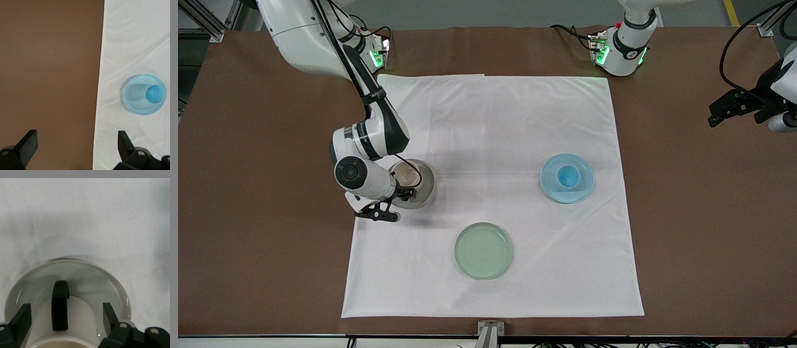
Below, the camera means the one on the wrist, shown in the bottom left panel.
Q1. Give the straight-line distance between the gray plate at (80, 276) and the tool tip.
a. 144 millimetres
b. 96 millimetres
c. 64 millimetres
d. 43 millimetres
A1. c.

